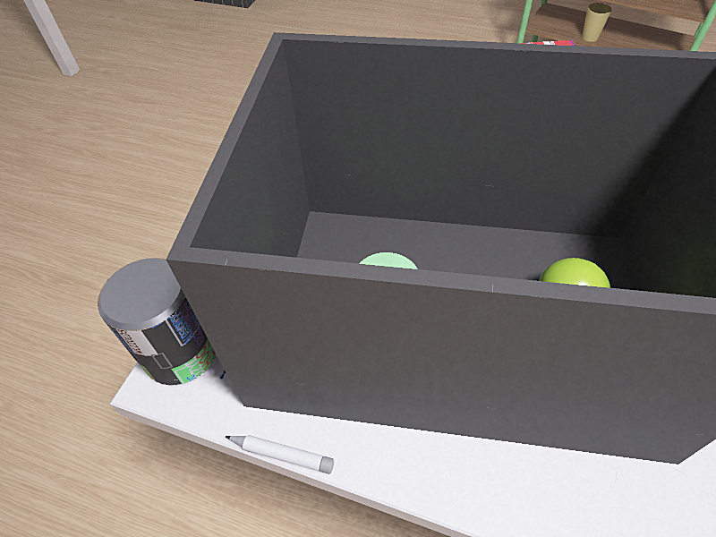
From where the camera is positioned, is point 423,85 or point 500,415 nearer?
point 500,415

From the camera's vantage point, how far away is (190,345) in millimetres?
459

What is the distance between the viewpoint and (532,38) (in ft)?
6.74

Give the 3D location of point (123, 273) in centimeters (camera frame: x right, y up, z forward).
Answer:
(-19.9, -0.4, 44.1)

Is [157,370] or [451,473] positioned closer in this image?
[451,473]

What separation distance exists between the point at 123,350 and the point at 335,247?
92.4 centimetres

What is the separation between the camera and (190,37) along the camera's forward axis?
2206 mm

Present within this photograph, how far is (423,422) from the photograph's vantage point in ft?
1.47

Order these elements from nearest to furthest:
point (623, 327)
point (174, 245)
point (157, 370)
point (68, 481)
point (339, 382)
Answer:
point (623, 327), point (174, 245), point (339, 382), point (157, 370), point (68, 481)

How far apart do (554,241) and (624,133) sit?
0.14m

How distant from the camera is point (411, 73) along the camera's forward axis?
461mm

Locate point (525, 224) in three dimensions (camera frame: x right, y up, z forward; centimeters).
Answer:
(19.1, 5.0, 58.8)

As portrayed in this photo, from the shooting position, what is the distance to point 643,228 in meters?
0.53

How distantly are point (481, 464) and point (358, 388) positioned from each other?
5.13 inches

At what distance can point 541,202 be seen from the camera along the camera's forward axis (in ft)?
1.83

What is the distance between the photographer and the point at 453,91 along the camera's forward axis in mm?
469

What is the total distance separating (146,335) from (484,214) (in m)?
0.37
